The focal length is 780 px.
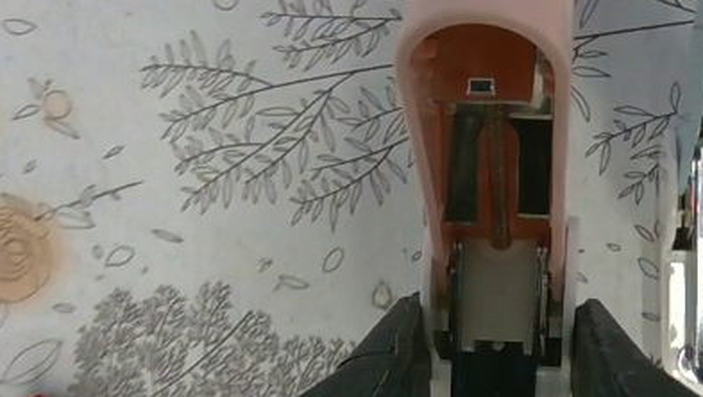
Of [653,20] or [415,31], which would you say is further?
[653,20]

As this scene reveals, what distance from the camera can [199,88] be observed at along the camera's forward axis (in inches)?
8.42

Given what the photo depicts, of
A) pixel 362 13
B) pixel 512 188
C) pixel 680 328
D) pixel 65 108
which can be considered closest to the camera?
pixel 512 188

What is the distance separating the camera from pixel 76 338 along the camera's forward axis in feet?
0.747

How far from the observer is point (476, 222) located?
12.3cm

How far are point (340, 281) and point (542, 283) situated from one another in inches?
3.26

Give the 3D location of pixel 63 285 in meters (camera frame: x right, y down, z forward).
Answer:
(-0.076, 0.024, 0.228)

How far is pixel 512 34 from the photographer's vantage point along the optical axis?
0.302 ft

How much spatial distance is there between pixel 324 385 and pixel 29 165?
156 mm

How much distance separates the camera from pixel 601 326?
120 mm

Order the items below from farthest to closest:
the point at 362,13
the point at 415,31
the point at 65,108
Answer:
the point at 65,108
the point at 362,13
the point at 415,31

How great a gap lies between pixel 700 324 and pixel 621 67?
2.53 inches

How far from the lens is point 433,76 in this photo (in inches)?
3.83

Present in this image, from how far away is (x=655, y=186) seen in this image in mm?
178

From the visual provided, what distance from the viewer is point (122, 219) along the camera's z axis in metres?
0.222

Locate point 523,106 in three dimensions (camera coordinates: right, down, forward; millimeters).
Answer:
(23, -12, 100)

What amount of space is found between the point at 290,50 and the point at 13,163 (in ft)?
0.277

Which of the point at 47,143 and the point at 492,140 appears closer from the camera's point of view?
the point at 492,140

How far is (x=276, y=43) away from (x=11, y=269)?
97mm

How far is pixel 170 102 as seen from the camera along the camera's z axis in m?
0.217

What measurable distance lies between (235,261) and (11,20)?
89 mm

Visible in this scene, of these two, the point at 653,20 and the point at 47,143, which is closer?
the point at 653,20

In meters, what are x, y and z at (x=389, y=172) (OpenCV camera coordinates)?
(0.010, -0.006, 0.199)
